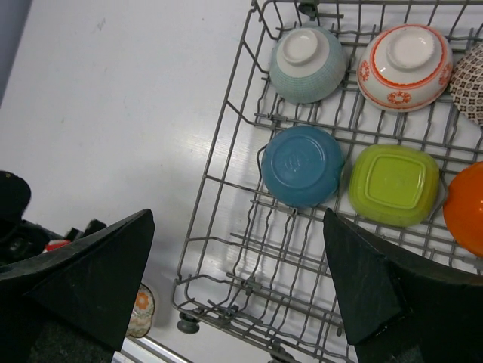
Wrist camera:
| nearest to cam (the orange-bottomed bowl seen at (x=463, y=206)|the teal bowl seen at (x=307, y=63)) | The orange-bottomed bowl |
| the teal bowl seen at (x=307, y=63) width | 4.0 inches |
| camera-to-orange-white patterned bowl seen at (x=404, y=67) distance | 13.3 inches |
